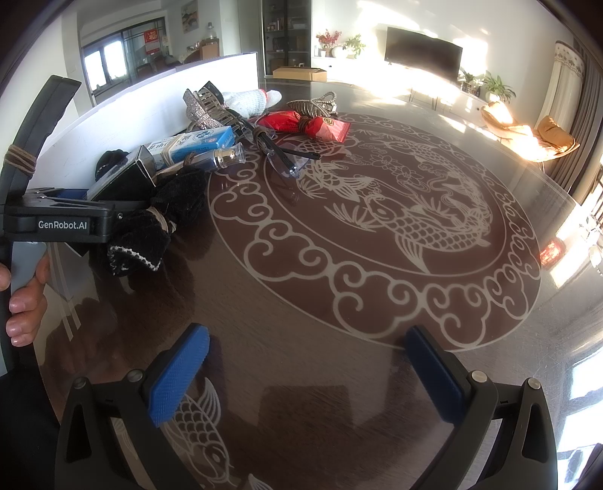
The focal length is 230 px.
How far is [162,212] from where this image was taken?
136mm

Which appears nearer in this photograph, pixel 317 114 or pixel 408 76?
pixel 317 114

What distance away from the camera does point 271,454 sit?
0.077 metres

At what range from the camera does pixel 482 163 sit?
24.1 centimetres

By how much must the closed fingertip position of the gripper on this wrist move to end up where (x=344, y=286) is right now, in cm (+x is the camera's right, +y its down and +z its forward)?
(2.1, -2.0, 0.1)

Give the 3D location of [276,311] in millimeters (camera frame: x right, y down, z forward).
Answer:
(-16, 28, 122)

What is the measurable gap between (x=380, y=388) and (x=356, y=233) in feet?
0.324

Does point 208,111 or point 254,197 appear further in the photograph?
point 208,111

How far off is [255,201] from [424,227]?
132 millimetres

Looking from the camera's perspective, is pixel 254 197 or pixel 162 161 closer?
pixel 254 197

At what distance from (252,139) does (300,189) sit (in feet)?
0.385

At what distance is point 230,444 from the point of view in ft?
0.258

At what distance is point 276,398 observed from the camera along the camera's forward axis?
94 mm

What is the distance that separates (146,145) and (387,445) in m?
0.356

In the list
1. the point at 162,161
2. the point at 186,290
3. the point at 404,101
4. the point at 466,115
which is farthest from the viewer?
the point at 466,115

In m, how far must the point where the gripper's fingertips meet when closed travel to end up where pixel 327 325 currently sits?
0.016

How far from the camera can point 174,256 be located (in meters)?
0.144

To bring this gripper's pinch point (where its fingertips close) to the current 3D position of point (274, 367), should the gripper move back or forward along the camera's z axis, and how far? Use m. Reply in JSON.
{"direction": "back", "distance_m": 0.026}

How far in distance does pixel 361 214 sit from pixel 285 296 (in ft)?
0.275

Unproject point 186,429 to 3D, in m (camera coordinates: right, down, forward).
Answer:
(-0.059, 0.085, 0.080)

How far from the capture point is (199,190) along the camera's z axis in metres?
0.156

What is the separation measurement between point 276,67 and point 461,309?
3796 millimetres

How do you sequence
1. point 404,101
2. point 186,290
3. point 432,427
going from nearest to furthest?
point 432,427 < point 186,290 < point 404,101

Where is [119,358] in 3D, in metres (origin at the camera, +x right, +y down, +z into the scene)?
(-0.115, 0.062, 0.098)

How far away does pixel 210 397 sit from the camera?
3.64 inches

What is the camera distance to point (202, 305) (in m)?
0.123

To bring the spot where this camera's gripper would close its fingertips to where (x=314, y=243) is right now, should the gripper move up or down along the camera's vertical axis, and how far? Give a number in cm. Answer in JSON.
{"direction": "up", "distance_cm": 4.6}
